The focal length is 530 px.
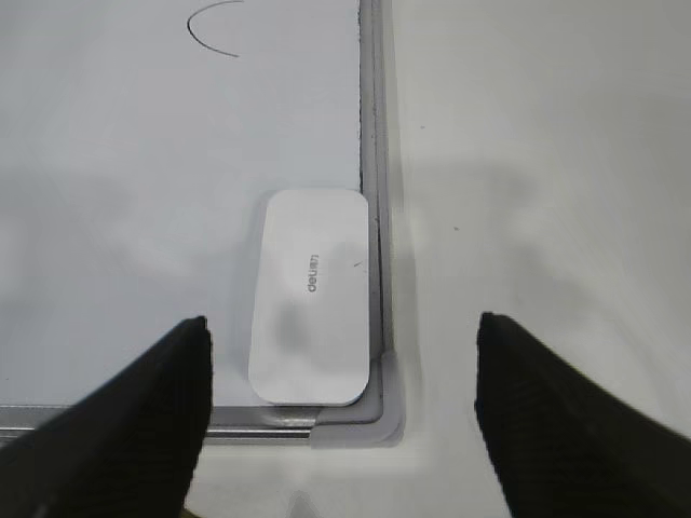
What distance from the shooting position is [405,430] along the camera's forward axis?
28.0 cm

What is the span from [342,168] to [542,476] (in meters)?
0.294

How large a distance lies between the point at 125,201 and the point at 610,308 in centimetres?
31.3

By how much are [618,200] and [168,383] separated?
342 millimetres

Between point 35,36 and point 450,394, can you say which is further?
point 35,36

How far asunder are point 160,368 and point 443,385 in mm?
224

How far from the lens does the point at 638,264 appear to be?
330 mm

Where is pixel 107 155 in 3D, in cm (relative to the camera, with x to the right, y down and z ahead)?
(-17.0, -5.9, 37.8)

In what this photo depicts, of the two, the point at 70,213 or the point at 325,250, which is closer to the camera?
the point at 325,250

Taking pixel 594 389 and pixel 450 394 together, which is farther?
pixel 450 394

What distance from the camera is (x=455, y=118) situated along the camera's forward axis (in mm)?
400

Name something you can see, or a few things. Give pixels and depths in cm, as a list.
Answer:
- eraser (313, 313): 27.3 cm

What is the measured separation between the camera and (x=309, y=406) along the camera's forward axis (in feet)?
0.871

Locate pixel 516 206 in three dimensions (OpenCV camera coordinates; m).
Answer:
(0.113, -0.022, 0.355)

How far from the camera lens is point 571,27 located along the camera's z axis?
1.495 ft

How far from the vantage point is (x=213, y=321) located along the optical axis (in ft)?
1.012

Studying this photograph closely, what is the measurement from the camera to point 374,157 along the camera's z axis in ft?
1.223

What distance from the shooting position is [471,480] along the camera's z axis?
0.267m
